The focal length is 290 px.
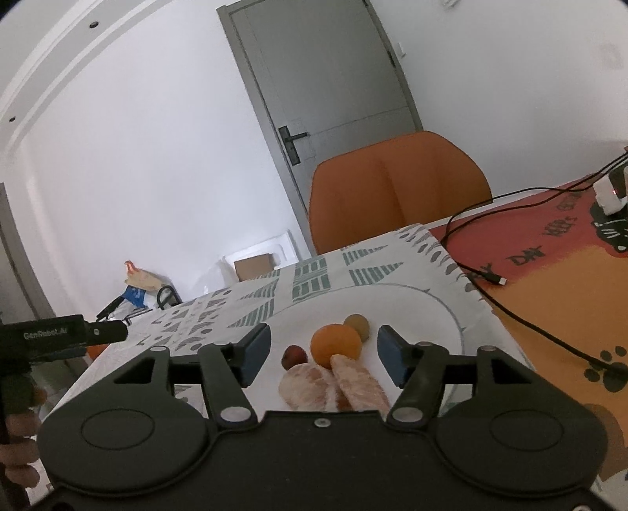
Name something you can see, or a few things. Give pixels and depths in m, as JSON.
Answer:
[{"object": "white plate", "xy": [428, 311], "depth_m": 0.226}]

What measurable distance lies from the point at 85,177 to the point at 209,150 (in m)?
1.117

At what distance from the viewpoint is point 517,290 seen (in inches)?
9.97

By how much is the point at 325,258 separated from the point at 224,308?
19.6cm

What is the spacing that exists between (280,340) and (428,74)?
1.441 m

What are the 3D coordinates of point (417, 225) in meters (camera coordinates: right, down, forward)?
(0.169, -0.062, 0.504)

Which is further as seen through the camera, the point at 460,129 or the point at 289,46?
the point at 289,46

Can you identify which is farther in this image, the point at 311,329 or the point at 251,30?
the point at 251,30

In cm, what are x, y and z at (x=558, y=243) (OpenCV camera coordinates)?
(30.2, -2.1, 28.8)

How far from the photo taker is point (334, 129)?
1.582 meters

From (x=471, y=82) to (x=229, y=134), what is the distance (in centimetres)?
133.9

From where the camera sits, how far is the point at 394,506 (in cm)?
3.2

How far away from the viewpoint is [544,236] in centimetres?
31.8

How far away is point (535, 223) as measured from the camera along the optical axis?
360mm

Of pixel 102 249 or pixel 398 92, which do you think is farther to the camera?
pixel 102 249

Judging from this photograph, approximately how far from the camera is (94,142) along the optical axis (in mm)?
1539

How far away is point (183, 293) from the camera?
1935 mm

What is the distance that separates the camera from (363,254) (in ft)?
1.551
